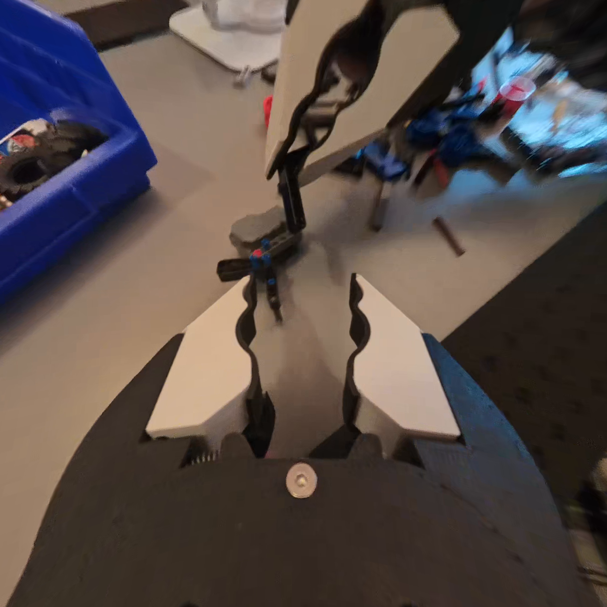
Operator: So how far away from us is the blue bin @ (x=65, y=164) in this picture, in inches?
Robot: 7.0 inches.
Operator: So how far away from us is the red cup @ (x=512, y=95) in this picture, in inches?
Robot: 10.9 inches.
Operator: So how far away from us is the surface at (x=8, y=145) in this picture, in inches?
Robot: 9.5 inches.
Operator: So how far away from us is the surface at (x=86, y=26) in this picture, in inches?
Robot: 13.2 inches.
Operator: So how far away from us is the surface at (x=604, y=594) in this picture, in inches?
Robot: 6.8 inches.
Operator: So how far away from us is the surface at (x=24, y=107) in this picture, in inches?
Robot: 10.3 inches.
